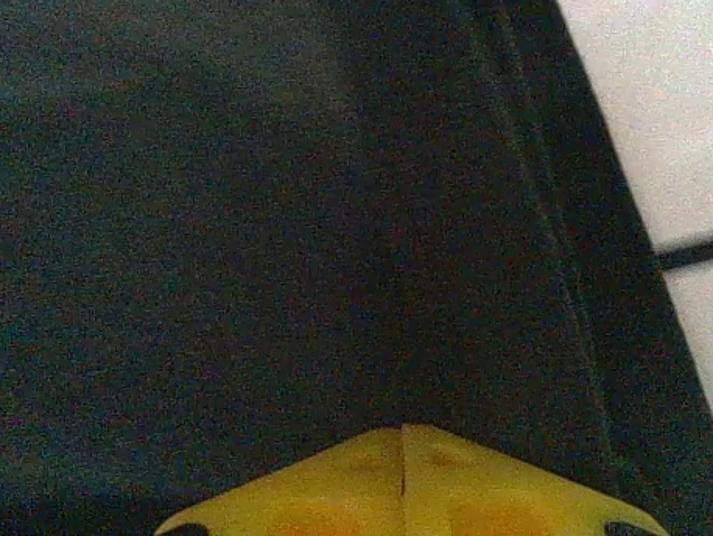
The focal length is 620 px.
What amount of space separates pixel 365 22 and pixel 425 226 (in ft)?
0.11

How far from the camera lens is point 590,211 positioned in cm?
9.0

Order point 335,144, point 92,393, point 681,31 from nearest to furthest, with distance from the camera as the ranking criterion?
point 681,31 < point 335,144 < point 92,393

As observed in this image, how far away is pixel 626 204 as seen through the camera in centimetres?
8.5

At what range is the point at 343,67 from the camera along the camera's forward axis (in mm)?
96

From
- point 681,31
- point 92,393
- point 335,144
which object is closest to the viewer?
point 681,31

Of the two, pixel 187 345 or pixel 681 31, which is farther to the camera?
pixel 187 345

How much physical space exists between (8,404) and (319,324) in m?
0.07

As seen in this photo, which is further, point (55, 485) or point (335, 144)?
point (55, 485)

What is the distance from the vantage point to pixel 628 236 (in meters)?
0.09

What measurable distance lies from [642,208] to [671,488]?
0.04m

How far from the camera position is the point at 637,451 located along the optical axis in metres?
0.09

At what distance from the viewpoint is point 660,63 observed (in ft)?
0.25

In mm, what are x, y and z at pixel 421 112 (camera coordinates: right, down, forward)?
(10, -24, 94)

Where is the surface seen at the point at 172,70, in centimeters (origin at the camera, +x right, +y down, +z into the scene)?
(-3.1, -3.3, 10.3)

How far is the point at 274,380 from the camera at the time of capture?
0.11 metres

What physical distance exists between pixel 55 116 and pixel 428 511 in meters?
0.09

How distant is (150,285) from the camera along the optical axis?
0.369 feet

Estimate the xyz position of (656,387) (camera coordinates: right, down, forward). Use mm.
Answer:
(45, 18, 91)

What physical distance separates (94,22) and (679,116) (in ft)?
0.31

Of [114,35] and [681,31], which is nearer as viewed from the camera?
[681,31]

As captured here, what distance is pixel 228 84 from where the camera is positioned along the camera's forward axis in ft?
0.33
